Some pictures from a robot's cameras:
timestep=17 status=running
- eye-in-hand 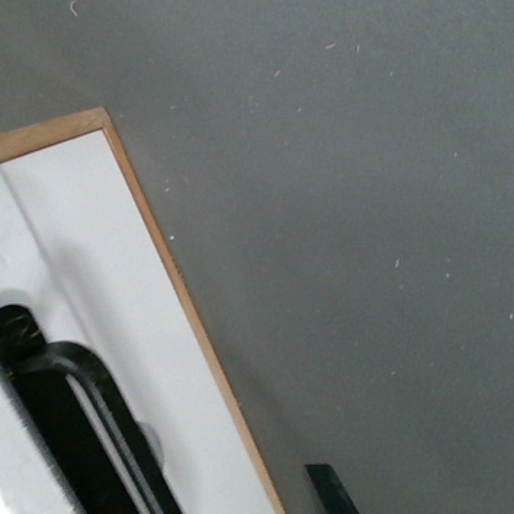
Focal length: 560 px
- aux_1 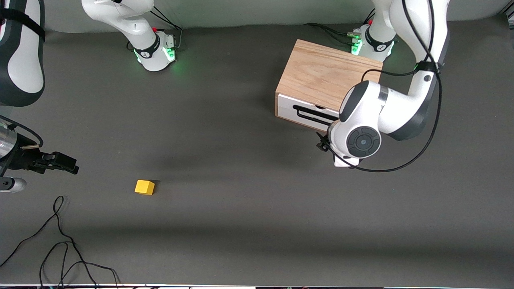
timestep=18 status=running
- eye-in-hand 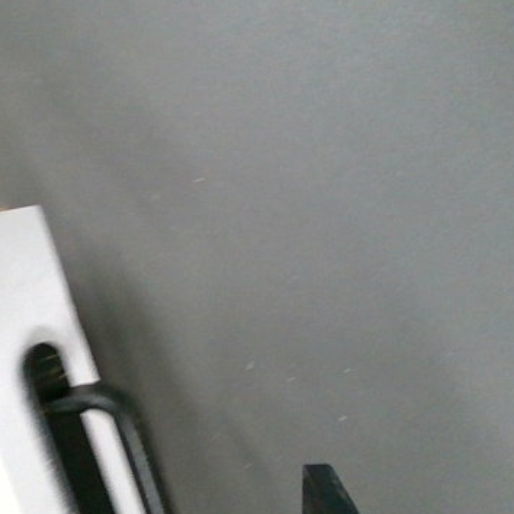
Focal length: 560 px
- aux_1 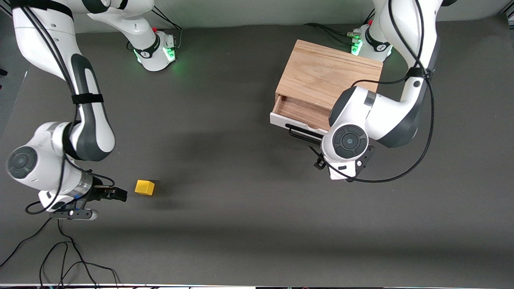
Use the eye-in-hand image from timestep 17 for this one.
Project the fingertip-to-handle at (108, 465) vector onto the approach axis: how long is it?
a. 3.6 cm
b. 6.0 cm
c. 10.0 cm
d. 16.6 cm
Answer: b
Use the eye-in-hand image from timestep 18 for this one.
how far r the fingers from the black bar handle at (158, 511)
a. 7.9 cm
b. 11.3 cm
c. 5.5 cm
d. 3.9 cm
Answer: c
